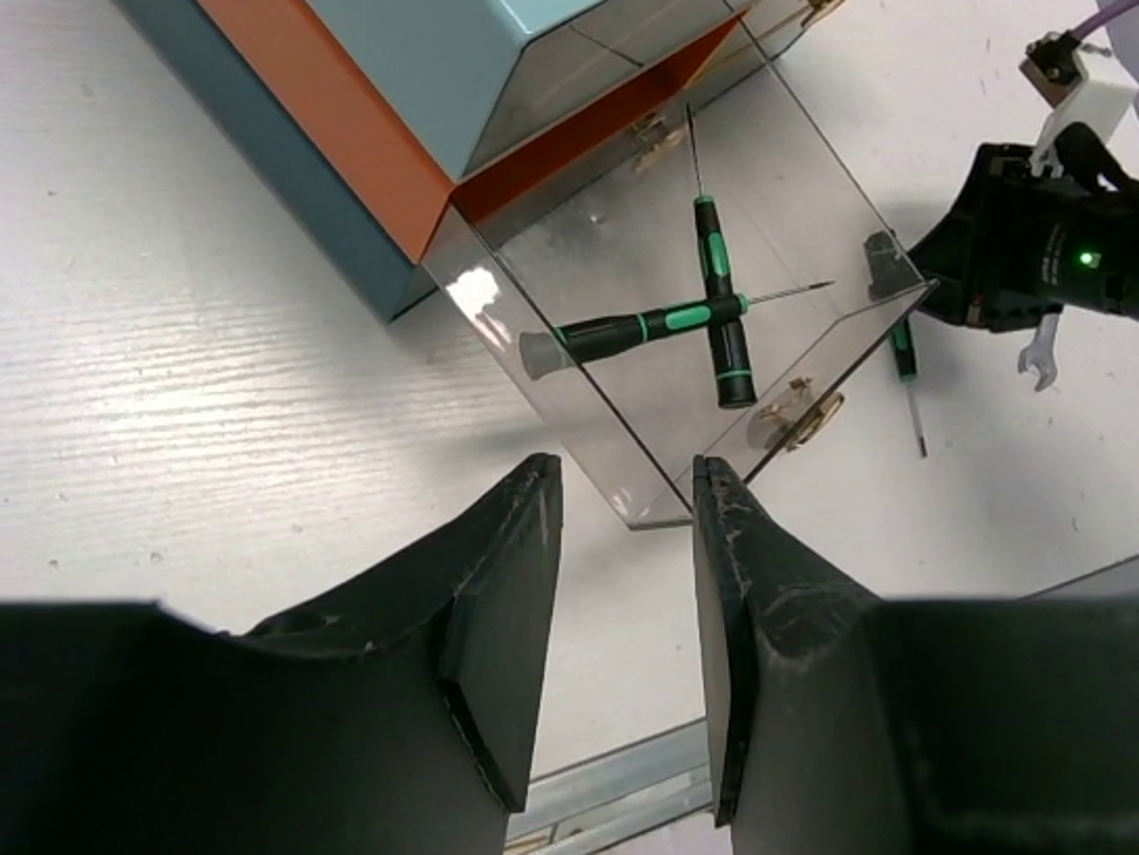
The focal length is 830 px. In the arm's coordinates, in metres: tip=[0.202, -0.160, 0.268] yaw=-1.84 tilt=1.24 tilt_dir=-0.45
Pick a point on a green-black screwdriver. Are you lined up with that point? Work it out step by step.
Green-black screwdriver: at (608, 336)
Spot straight below the gripper: (384, 576)
Offset right in the picture ≈ 0.059 m
Offset up in the picture ≈ 0.088 m
Picture right, in the arm's axes = (cos(yaw), sin(yaw)) = (cos(-1.84), sin(-1.84)) = (-0.266, -0.964)
Picture up, in the arm's axes = (-sin(yaw), cos(yaw)) = (0.964, -0.266)
Move = offset right * picture right + offset up * picture up = 0.059 * (-0.266, -0.964) + 0.088 * (0.964, -0.266) = (0.069, -0.080) m
New position = tip + move = (0.202, -0.160) + (0.069, -0.080) = (0.271, -0.240) m
Length of the move = sqrt(0.069^2 + (-0.080)^2) = 0.106 m
Lined up (within 0.02 m)? 0.106 >= 0.02, so no
